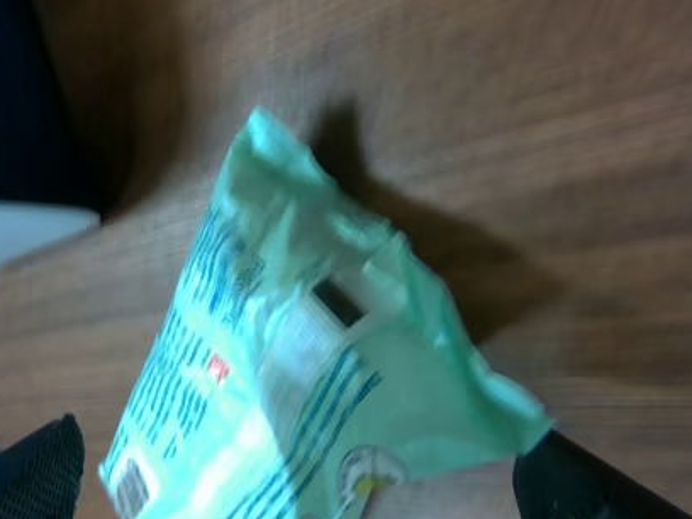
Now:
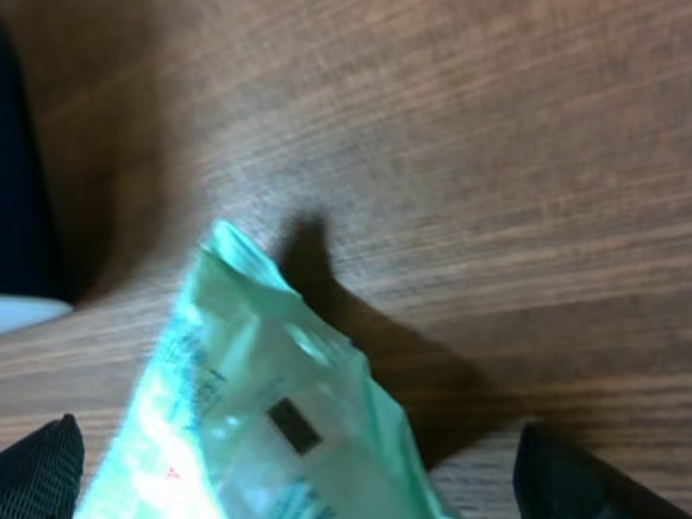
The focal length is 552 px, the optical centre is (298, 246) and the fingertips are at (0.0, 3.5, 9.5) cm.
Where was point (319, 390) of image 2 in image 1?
[361, 270]
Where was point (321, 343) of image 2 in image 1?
[360, 227]
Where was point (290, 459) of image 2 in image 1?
[336, 332]
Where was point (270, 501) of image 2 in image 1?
[316, 373]
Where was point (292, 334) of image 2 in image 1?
[330, 220]
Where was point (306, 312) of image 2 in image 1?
[343, 198]
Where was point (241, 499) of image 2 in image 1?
[287, 375]
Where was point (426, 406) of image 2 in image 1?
[466, 284]
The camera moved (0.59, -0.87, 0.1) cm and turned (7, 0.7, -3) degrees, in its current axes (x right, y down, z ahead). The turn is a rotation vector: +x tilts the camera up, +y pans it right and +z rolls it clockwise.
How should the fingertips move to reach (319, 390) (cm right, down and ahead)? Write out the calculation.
Match in image 1: (361, 270)
Lens distortion: small
Without the rotation = (361, 270) rotated by (-7, -0.7, 3) degrees = (352, 341)
Shift in y = 341 - 390 = -49 px
Pixels from centre = 341 - 246 = 95 px
Depth = (focal length * move down - pixels from centre * move ahead) / shift = (552 * (-0.87) - 95 * 0.1) / (-49) = (-480.24 - 9.5) / (-49) = -489.74 / (-49) = 10.0 cm
Right of the camera = (x - centre x) * depth / focal length = (319 - 298) * 10.0 / 552 = 0.4 cm
Down from the camera = (y - centre y) * depth / focal length = (390 - 246) * 10.0 / 552 = 2.6 cm
Offset = (right, down, depth) - fingertips = (0.4, 2.6, 10.0) - (0.0, 3.5, 9.5) = (0.4, -0.9, 0.5) cm
Between the fingers? maybe
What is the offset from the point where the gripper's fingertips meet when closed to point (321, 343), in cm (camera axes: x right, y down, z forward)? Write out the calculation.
Match in image 1: (360, 227)
Lens distortion: small
Without the rotation = (360, 227) rotated by (-7, -0.7, 3) degrees = (353, 298)
Shift in y = 298 - 343 = -45 px
Pixels from centre = 298 - 246 = 52 px
Depth = (focal length * move down - pixels from centre * move ahead) / shift = (552 * (-0.87) - 52 * 0.1) / (-45) = (-480.24 - 5.2) / (-45) = -485.44 / (-45) = 10.8 cm
Right of the camera = (x - centre x) * depth / focal length = (321 - 298) * 10.8 / 552 = 0.5 cm
Down from the camera = (y - centre y) * depth / focal length = (343 - 246) * 10.8 / 552 = 1.9 cm
Offset = (right, down, depth) - fingertips = (0.5, 1.9, 10.8) - (0.0, 3.5, 9.5) = (0.5, -1.6, 1.3) cm
Between the fingers? no
